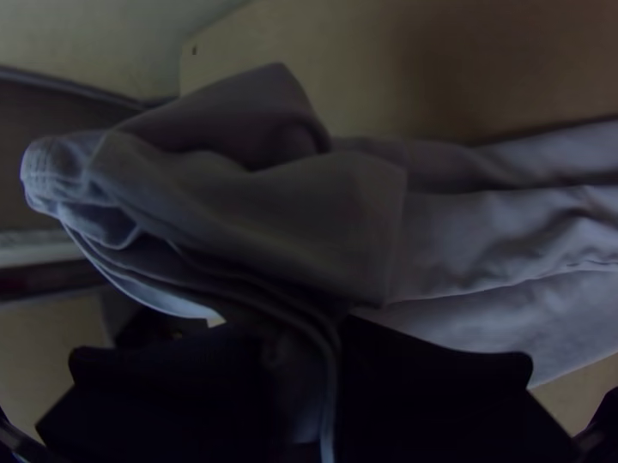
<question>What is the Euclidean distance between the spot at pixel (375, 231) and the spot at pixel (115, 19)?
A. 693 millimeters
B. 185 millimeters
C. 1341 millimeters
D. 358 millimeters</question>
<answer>D. 358 millimeters</answer>
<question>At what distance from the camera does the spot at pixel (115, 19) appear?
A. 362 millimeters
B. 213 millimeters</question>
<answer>B. 213 millimeters</answer>
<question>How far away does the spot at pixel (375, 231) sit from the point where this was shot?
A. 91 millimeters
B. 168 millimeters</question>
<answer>A. 91 millimeters</answer>
